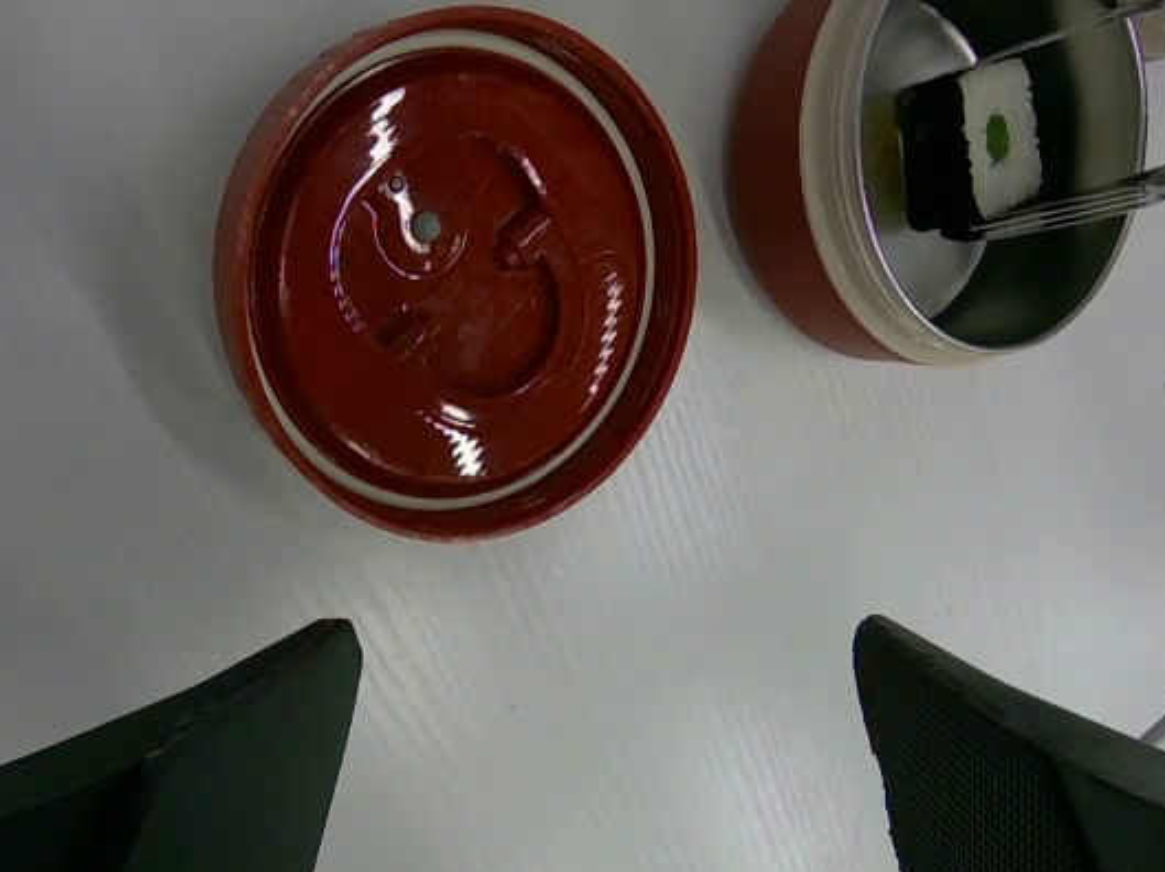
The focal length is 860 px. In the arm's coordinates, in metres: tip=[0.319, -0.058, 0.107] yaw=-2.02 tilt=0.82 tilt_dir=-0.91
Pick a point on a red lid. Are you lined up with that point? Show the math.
Red lid: pixel (445, 307)
Spot straight below the gripper: (454, 553)
Error right in the picture ≈ -0.007 m
Error up in the picture ≈ 0.062 m
Picture right, in the arm's axes = (cos(yaw), sin(yaw)) = (cos(-2.02), sin(-2.02)) = (-0.434, -0.901)
Picture up, in the arm's axes = (-sin(yaw), cos(yaw)) = (0.901, -0.434)
Move = error right × picture right + error up × picture up = -0.007 × (-0.434, -0.901) + 0.062 × (0.901, -0.434) = (0.059, -0.021) m
Goal = tip + move = (0.319, -0.058) + (0.059, -0.021) = (0.378, -0.079) m
Distance to move = √(0.059² + (-0.021)²) = 0.063 m
Lined up (within 0.02 m)? 0.063 ≥ 0.02, so no
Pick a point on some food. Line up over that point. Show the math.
Food: pixel (970, 148)
Spot straight below the gripper: (454, 553)
Error right in the picture ≈ 0.145 m
Error up in the picture ≈ 0.111 m
Picture right, in the arm's axes = (cos(yaw), sin(yaw)) = (cos(-2.02), sin(-2.02)) = (-0.434, -0.901)
Picture up, in the arm's axes = (-sin(yaw), cos(yaw)) = (0.901, -0.434)
Move = error right × picture right + error up × picture up = 0.145 × (-0.434, -0.901) + 0.111 × (0.901, -0.434) = (0.037, -0.179) m
Goal = tip + move = (0.319, -0.058) + (0.037, -0.179) = (0.356, -0.237) m
Distance to move = √(0.037² + (-0.179)²) = 0.183 m
Lined up already (within 0.02 m)? 0.183 ≥ 0.02, so no
